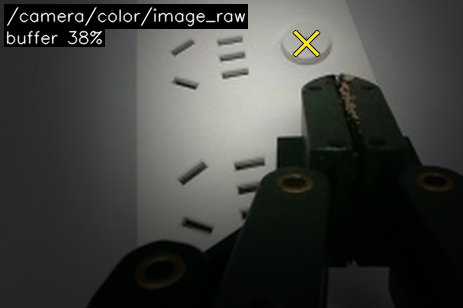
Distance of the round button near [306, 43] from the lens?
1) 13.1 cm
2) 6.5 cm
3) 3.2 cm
1)
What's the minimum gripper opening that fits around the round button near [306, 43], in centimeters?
1.4 cm
